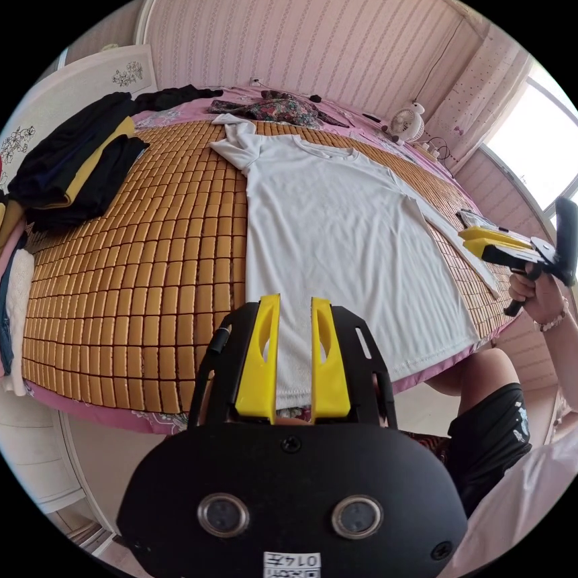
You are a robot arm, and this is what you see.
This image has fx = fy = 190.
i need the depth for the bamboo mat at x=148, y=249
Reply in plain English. Relative to the camera, the bamboo mat at x=148, y=249 sits at a depth of 275 mm.
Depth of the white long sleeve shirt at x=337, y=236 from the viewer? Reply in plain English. The white long sleeve shirt at x=337, y=236 appears at a camera distance of 361 mm.
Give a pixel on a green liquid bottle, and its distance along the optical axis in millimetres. This image doesn't seem to have a green liquid bottle in it.
